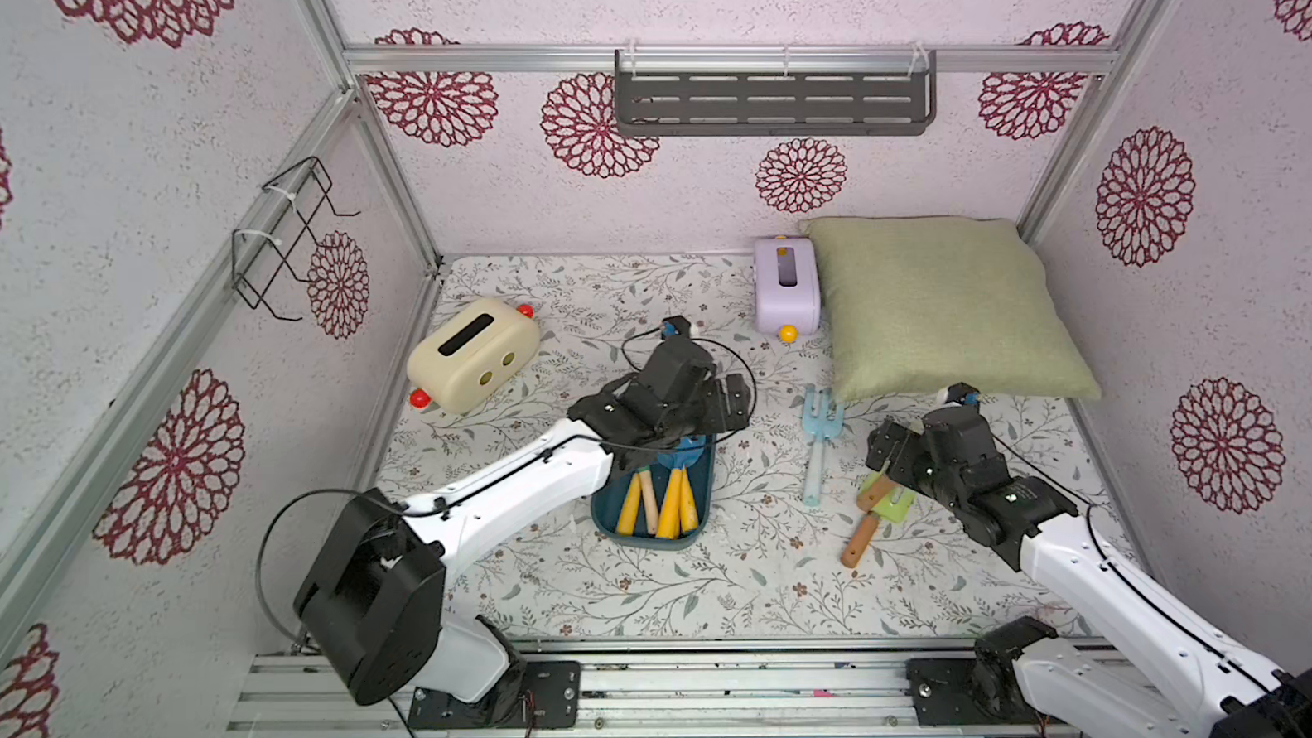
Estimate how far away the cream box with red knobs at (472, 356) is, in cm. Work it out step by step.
True span ~ 13.3 cm
Opposite edges: (448, 322), (495, 389)
Span in pixels = sqrt((495 - 448)**2 + (389 - 322)**2) = 82 px
Focal length ~ 620 px
Depth = focal length * true span / span in pixels = 620 * 13.3 / 82 = 100.6 cm
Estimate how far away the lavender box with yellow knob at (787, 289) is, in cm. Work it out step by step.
True span ~ 12.0 cm
Opposite edges: (752, 289), (822, 289)
Span in pixels = 822 - 752 = 70 px
Depth = focal length * true span / span in pixels = 620 * 12.0 / 70 = 106.3 cm
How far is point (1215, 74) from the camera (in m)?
0.805
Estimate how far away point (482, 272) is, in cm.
122.2
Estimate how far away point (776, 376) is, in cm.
106.3
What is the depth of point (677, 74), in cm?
95.1
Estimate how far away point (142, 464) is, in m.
0.627
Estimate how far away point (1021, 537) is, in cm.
56.7
